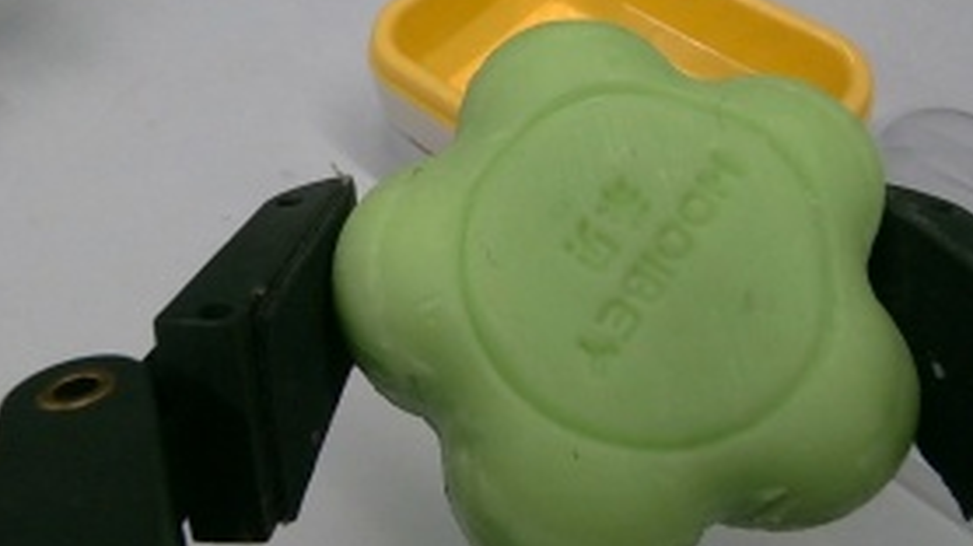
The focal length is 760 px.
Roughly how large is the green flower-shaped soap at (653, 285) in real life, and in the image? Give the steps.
True size ≈ 5.7 cm
Opposite edges: (375, 385), (882, 203)
Size in the image = √((882 − 375)² + (385 − 203)²) = 539 px
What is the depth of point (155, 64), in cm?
26.4
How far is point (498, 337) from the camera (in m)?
0.070
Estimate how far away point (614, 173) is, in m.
0.072
